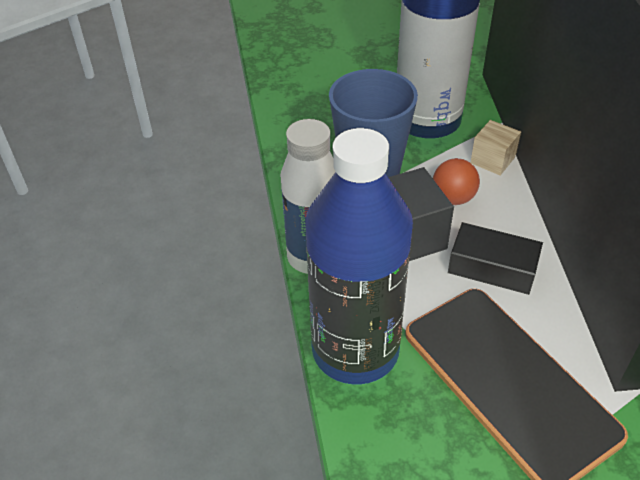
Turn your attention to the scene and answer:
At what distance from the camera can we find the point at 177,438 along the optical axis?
1458mm

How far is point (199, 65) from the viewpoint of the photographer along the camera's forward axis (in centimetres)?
235.3

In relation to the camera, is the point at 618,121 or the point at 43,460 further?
the point at 43,460

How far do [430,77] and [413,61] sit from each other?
2.1 cm

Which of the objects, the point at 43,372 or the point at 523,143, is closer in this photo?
the point at 523,143

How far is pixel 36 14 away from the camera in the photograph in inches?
66.82

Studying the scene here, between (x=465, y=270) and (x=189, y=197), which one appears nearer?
(x=465, y=270)

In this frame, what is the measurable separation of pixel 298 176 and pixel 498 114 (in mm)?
290

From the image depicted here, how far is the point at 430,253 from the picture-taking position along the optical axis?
23.17 inches

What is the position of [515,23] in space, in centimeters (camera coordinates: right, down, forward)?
(17.3, -19.1, 64.4)

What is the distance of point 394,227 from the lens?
1.363 feet

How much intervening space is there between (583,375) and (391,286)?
17.1 centimetres

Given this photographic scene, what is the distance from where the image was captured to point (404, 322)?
545 mm

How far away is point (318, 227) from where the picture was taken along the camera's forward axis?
1.381 feet

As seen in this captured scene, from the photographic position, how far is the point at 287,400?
4.959 ft

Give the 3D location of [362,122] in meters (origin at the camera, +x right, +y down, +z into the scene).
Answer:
(0.033, -0.091, 0.565)

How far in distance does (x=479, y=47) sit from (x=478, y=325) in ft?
1.26
